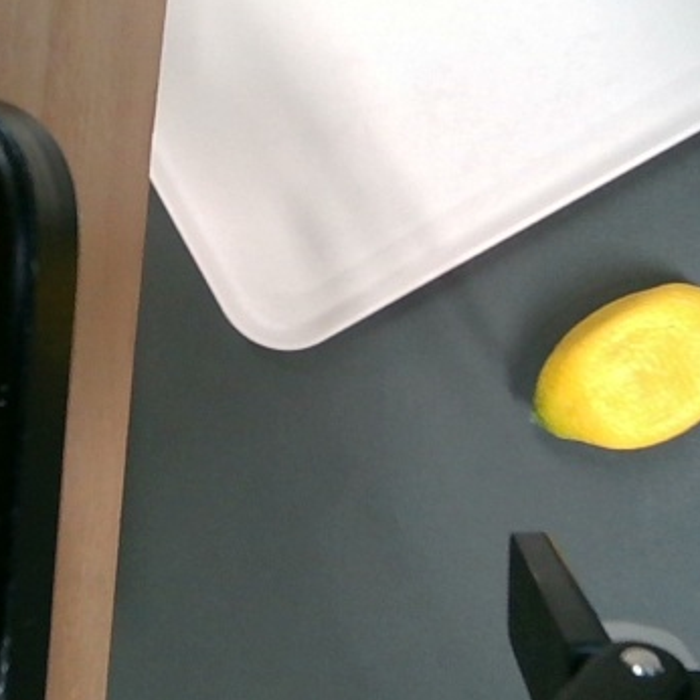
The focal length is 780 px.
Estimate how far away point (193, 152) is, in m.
0.372
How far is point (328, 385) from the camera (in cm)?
36.9
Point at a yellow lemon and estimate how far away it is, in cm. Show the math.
Location: (650, 361)
Edge pixels: (614, 302), (661, 442)
Size in the image = √((661 - 614)² + (442 - 302)²) = 148 px
Real size ≈ 5.7 cm
Depth = focal length × real size / size in the image = 780 × 5.7 / 148 = 30.0 cm
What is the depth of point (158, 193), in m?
0.378
